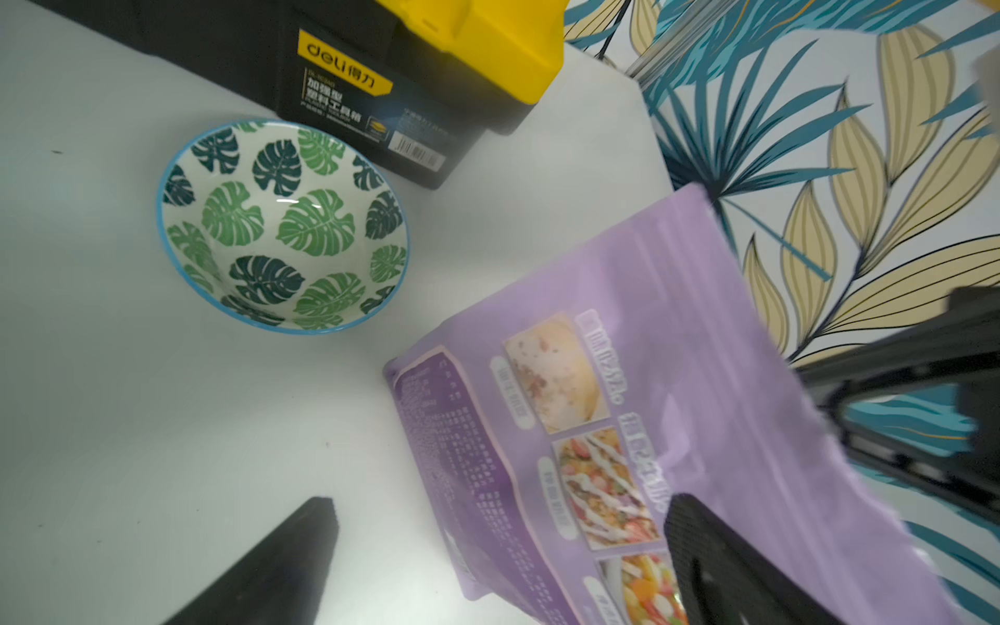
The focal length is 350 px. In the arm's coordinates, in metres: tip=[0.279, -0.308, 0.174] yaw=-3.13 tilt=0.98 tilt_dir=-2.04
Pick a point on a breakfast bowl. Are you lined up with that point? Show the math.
Breakfast bowl: pixel (282, 226)
Spot straight below the gripper: (352, 475)
Offset right in the image ≈ -0.066 m
Offset up in the image ≈ 0.146 m
Image right, in the arm's axes = (cos(yaw), sin(yaw)) = (cos(-3.13), sin(-3.13)) = (-1.000, -0.012)
Image up, in the arm's axes = (-sin(yaw), cos(yaw)) = (0.012, -1.000)
Move = offset right × image right + offset up × image up = -0.066 × (-1.000, -0.012) + 0.146 × (0.012, -1.000) = (0.068, -0.145) m
Goal = tip + move = (0.279, -0.308) + (0.068, -0.145) = (0.347, -0.453) m
Distance to move = √(0.068² + (-0.145)²) = 0.160 m
Lined up (within 0.02 m)? 0.160 ≥ 0.02, so no
